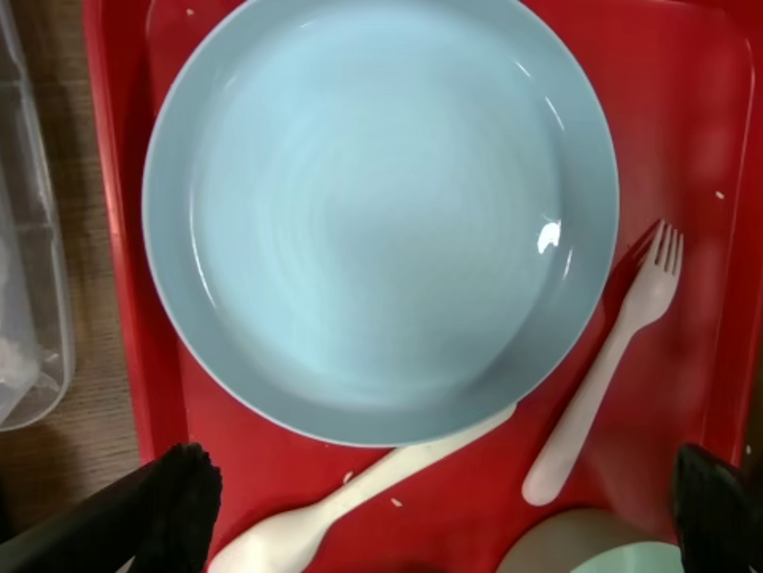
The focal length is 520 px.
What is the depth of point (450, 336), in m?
0.233
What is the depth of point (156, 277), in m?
0.174
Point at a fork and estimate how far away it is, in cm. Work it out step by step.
Position in the image: (650, 295)
Endpoints: (537, 505), (679, 234)
Size in the image = √((679 - 537)² + (505 - 234)²) = 306 px
Physical size ≈ 15.6 cm
Distance = focal length × physical size / size in the image = 520 × 15.6 / 306 = 26.5 cm
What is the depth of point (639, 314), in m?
0.256
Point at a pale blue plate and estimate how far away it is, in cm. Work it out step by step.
Position in the image: (382, 198)
Endpoints: (145, 222), (615, 222)
Size in the image = 615 - 145 = 470 px
Physical size ≈ 18.5 cm
Distance = focal length × physical size / size in the image = 520 × 18.5 / 470 = 20.5 cm
